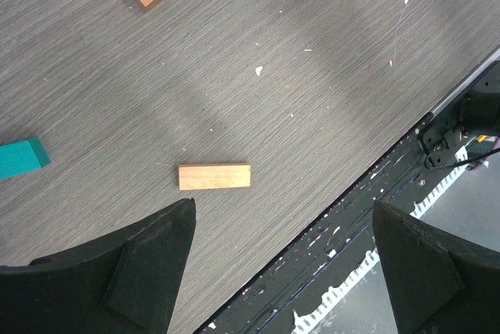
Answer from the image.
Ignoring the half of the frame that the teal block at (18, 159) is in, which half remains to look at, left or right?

right

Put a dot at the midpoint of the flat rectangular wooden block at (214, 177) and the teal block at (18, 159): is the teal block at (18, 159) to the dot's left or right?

left

